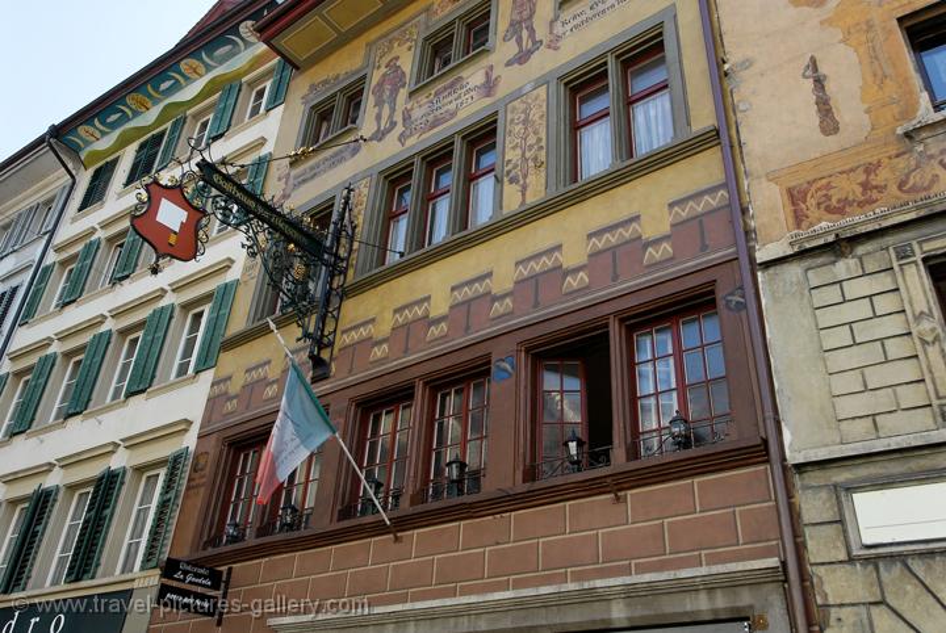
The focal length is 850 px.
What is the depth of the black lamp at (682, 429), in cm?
775.0
